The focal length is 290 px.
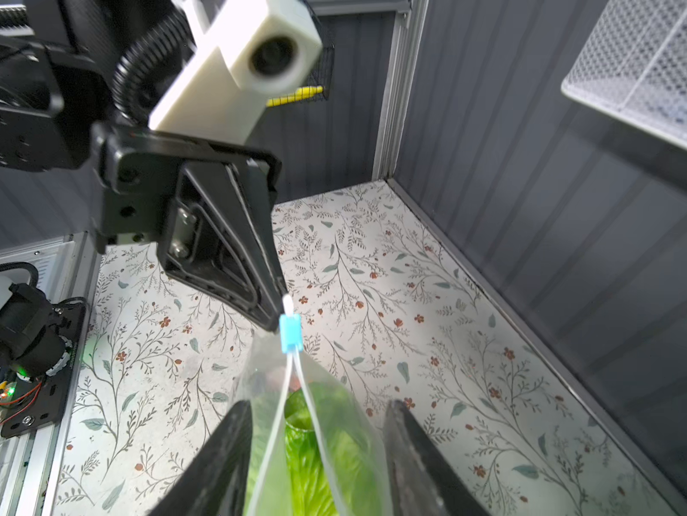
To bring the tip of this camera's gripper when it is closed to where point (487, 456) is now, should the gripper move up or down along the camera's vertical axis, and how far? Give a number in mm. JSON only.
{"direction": "down", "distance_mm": 197}

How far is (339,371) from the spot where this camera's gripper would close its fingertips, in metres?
0.39

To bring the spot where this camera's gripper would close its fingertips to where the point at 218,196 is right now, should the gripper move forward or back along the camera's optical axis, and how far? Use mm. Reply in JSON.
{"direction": "forward", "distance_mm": 37}

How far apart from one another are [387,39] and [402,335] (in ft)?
1.92

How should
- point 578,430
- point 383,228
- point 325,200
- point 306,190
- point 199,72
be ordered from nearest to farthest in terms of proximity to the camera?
point 199,72, point 578,430, point 383,228, point 325,200, point 306,190

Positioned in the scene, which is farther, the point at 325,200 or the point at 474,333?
the point at 325,200

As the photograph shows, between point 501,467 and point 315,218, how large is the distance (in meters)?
0.53

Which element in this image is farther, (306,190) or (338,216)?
(306,190)

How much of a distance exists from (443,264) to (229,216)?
0.56 meters

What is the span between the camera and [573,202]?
0.44 metres

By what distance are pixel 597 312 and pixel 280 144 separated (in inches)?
25.88

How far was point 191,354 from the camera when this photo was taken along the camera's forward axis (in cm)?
46.0

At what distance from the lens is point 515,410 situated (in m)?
0.45

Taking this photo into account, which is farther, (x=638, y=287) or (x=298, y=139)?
(x=298, y=139)

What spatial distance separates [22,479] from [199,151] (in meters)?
0.51

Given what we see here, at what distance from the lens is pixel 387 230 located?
68.2 centimetres

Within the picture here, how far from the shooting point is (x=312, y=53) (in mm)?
125

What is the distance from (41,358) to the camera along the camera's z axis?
393mm

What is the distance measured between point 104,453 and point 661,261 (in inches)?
28.87

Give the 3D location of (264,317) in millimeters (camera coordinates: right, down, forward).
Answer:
(-38, 26, 134)

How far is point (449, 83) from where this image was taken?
59.0 cm

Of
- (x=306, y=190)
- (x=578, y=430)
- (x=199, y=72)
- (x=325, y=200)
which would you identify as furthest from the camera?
(x=306, y=190)

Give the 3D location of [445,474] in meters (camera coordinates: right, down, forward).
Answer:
(0.022, 0.044, 0.066)

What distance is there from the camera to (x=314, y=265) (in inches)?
23.69

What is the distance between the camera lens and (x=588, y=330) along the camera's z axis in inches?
18.60

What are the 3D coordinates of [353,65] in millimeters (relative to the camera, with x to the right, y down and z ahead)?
(19, -401, 637)

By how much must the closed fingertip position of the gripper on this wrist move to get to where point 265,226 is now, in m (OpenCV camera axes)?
(-0.031, -0.063, 0.048)
